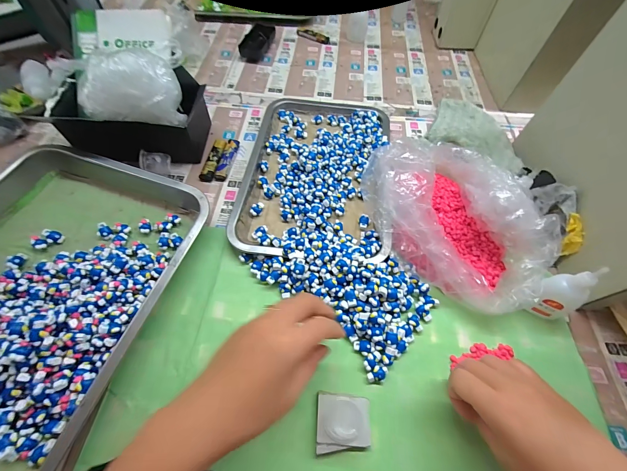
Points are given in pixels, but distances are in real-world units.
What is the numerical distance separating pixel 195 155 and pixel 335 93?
29.6 cm

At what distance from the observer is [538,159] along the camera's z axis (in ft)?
1.412

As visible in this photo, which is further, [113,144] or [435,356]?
[113,144]

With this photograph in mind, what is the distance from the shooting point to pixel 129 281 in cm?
31.6

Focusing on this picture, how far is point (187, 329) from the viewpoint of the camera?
31.4cm

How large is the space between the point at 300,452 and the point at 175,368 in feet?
0.494

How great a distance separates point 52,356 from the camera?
0.267m

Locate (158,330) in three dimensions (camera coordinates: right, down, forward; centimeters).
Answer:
(-17.1, 10.6, 31.2)

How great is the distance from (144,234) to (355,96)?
0.438 meters

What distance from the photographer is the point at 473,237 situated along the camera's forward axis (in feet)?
1.184

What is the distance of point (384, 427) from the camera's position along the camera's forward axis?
10.67 inches

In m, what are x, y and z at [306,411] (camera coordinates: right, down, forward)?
(-0.007, 0.170, 0.272)

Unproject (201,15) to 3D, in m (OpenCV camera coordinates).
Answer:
(-0.240, -0.471, 0.604)

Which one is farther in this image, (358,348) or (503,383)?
(358,348)

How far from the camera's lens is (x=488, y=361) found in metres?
0.261

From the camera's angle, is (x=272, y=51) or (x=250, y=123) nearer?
(x=250, y=123)

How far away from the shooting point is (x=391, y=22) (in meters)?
0.697

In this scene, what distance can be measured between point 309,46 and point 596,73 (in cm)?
50.8

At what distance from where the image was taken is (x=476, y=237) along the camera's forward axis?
36.1 centimetres

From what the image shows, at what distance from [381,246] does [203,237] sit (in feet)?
0.759

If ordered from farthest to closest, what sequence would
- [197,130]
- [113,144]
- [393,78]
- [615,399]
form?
[393,78]
[113,144]
[197,130]
[615,399]

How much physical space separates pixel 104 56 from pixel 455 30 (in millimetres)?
673

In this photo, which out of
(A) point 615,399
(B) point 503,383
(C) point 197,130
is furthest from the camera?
(C) point 197,130
